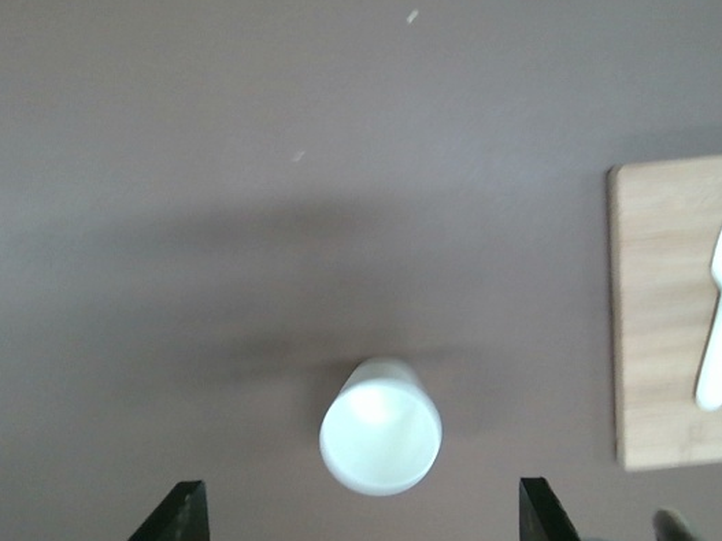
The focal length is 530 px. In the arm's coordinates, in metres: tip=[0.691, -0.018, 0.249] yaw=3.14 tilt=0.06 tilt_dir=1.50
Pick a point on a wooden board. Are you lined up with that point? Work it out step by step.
Wooden board: pixel (710, 307)
Spot straight below the gripper: (381, 315)
Gap right in the picture ≈ 0.250 m
Gap up in the picture ≈ 0.004 m
Picture right, in the arm's axes = (cos(yaw), sin(yaw)) = (cos(3.14), sin(3.14)) = (-1.000, 0.002)
Picture up, in the arm's axes = (-sin(yaw), cos(yaw)) = (-0.002, -1.000)
Move = gap right · picture right + gap up · picture up = 0.250 · (-1.000, 0.002) + 0.004 · (-0.002, -1.000) = (-0.250, -0.004) m
New position = tip + move = (0.691, -0.018) + (-0.250, -0.004) = (0.441, -0.022) m
Length of the move = √((-0.250)² + (-0.004)²) = 0.250 m
Lined up (within 0.02 m)? 0.250 ≥ 0.02, so no
